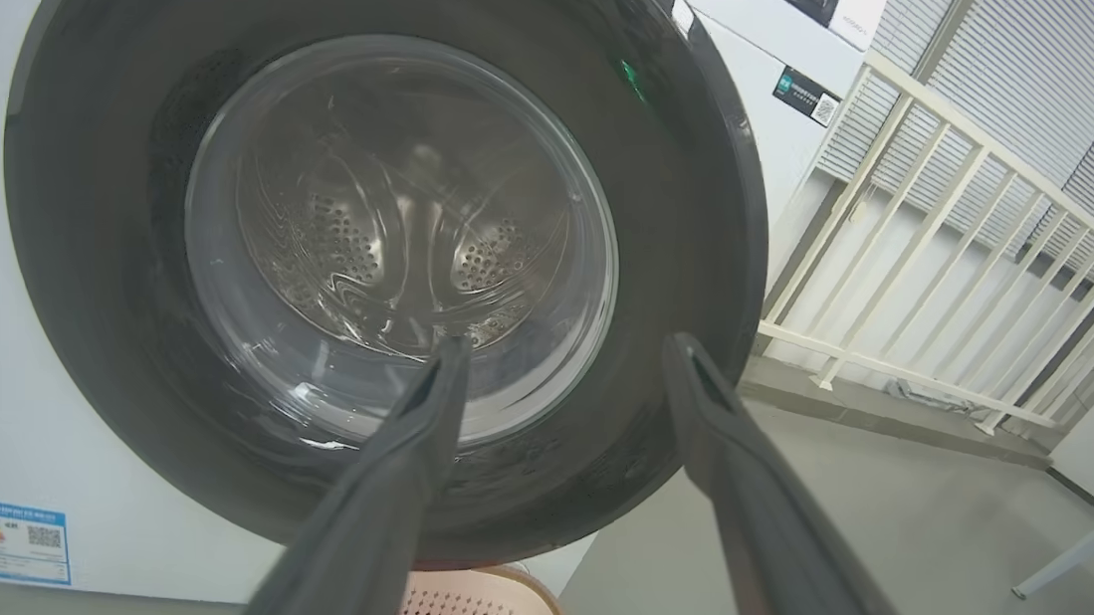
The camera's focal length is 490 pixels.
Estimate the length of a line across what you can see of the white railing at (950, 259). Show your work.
Real size ~ 77.4 cm
Endpoints: (865, 370), (1024, 163)
Size in pixels = sqrt((1024 - 865)**2 + (370 - 163)**2) = 261 px
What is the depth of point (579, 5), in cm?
27.4
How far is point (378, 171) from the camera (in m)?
0.373
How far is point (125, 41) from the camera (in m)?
0.252
